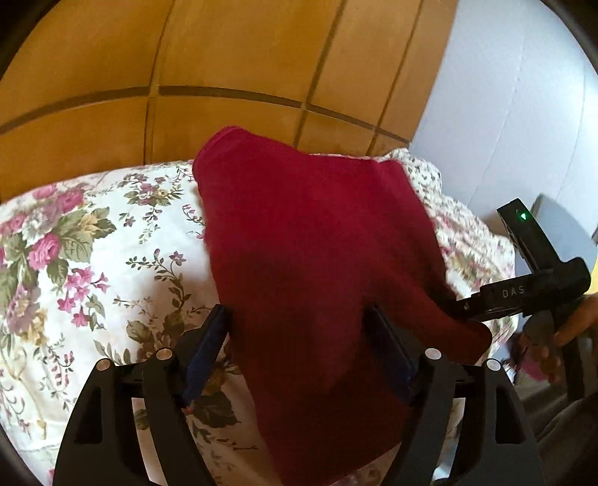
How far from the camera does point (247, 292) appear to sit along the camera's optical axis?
0.389 feet

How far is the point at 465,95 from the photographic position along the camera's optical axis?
680 mm

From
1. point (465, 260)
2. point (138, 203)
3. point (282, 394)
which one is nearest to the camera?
point (282, 394)

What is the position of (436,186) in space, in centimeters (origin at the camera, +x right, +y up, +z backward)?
(59.4, 27.3, -83.6)

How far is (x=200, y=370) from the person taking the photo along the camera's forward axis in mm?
73

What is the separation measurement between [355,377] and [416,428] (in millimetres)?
65

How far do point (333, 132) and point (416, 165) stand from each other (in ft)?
1.402

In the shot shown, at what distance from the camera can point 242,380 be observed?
4.94 inches

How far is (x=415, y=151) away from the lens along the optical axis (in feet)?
3.288

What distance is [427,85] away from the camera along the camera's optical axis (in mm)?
748

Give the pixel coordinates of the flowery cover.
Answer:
(93,243)

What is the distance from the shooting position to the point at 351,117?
641 mm

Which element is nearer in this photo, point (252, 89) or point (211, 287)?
point (211, 287)

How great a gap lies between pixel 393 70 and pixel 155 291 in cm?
91.4

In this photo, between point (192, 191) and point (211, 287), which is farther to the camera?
point (192, 191)

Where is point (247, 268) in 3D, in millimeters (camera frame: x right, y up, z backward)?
(-28, -10, -124)

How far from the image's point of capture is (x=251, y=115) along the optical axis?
448 millimetres

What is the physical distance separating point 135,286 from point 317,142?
24.33 inches

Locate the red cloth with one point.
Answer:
(318, 239)
